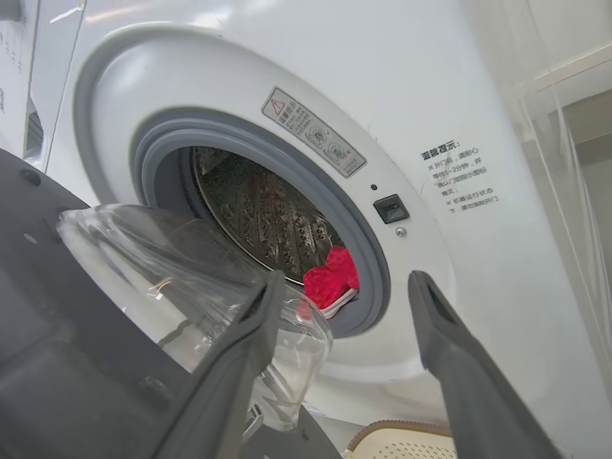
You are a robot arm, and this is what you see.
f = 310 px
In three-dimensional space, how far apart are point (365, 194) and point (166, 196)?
roughly 0.285 metres

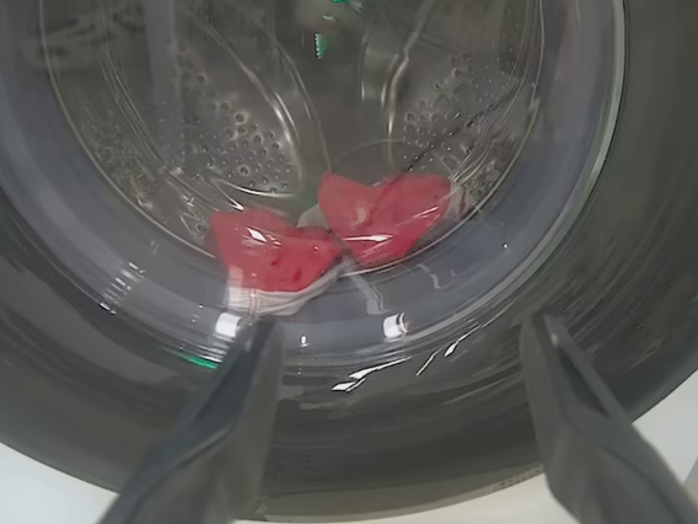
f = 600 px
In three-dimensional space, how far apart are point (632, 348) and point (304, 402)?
roughly 0.184 metres

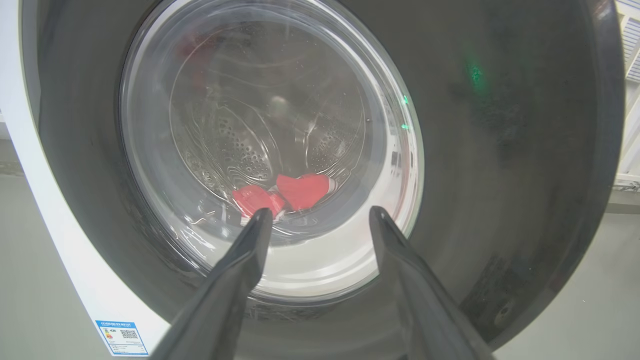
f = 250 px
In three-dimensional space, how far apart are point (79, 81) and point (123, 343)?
roughly 0.461 metres

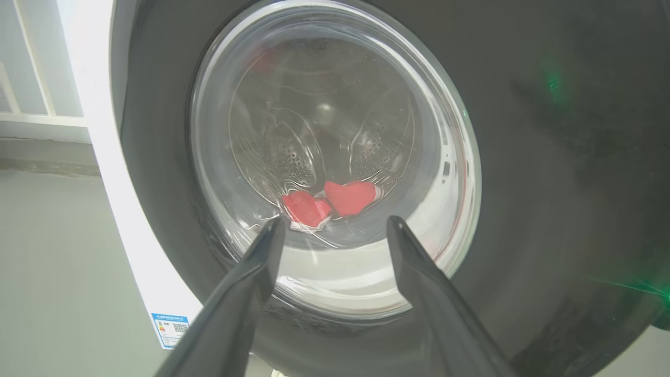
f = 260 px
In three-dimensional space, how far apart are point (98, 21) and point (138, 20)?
roughly 0.040 metres

